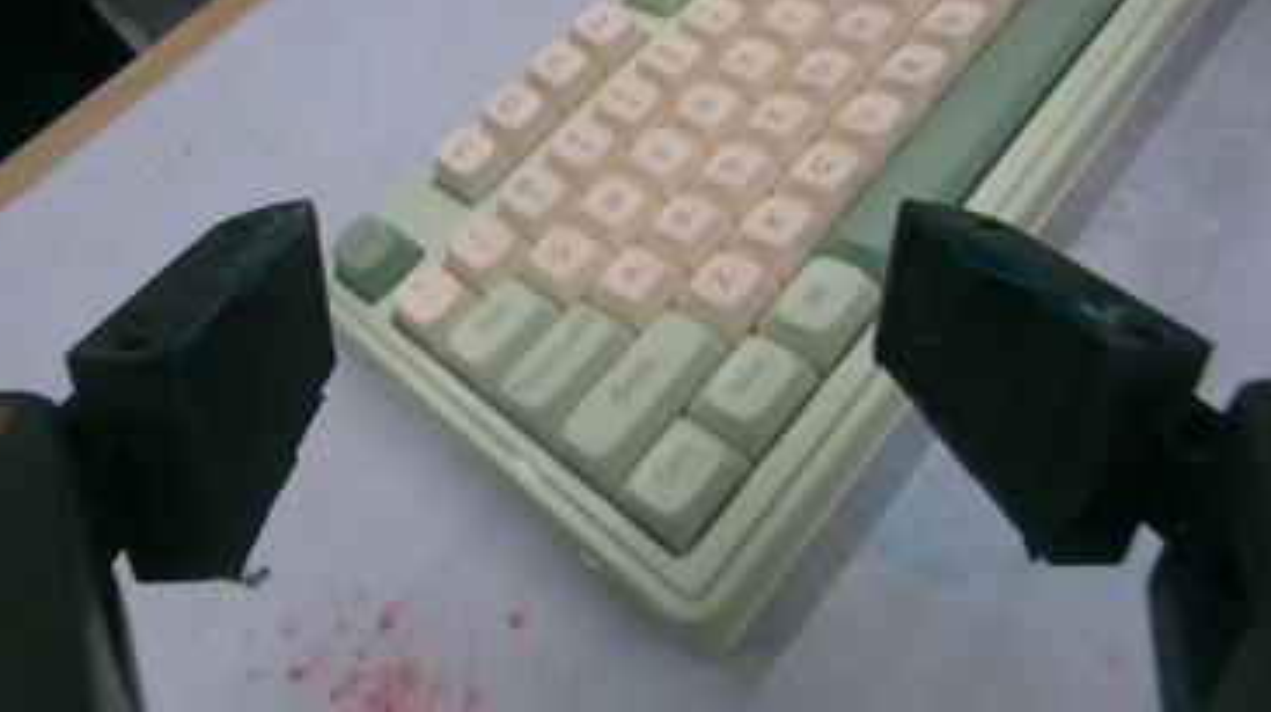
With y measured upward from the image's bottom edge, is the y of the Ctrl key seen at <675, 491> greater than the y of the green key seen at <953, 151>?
no
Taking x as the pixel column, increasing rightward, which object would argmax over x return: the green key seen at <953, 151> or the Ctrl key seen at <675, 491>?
the green key
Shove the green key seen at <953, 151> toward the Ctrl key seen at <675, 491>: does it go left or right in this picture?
left
